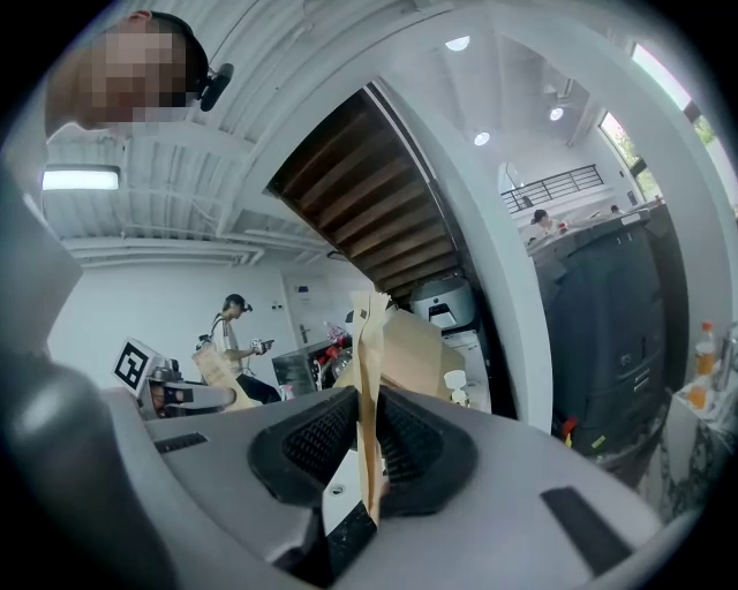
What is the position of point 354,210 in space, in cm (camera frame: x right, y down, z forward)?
(-16.3, -95.3, 178.2)

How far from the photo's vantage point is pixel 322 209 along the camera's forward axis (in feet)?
5.942

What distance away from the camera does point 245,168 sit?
1089mm

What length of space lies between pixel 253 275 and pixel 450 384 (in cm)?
297.6

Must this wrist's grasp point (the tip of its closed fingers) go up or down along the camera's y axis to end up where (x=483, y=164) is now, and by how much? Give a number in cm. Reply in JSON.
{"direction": "up", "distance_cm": 54.2}

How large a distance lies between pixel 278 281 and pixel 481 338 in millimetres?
2971

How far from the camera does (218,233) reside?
1.588m

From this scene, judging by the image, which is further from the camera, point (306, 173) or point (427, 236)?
point (427, 236)

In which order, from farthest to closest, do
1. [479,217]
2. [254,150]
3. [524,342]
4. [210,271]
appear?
1. [210,271]
2. [254,150]
3. [479,217]
4. [524,342]

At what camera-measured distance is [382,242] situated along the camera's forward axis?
2061 mm

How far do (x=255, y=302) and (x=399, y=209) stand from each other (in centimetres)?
238.8

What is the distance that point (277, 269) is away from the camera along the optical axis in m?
2.819

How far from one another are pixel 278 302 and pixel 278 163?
208.7cm

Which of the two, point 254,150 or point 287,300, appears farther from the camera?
point 287,300

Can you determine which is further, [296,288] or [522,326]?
[296,288]

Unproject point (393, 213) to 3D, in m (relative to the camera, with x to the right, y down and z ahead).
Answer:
(0.266, -0.914, 1.783)

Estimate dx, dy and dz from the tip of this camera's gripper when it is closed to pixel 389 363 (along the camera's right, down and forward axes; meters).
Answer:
(0.066, 0.146, 0.394)

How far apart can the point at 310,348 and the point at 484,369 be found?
1.092 meters

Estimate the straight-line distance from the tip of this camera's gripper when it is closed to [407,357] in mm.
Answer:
494

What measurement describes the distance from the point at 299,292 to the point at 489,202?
10.206ft

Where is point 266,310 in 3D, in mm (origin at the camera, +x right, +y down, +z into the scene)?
(-1603, 209, 2489)

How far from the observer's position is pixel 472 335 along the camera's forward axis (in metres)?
0.962

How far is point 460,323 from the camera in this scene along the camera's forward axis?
1.289 m

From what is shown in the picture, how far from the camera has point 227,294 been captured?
81.41 inches

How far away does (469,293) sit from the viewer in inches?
53.85

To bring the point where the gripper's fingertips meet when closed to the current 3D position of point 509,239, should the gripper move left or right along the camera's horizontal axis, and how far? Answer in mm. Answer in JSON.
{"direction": "right", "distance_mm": 468}

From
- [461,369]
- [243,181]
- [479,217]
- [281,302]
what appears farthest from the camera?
[281,302]
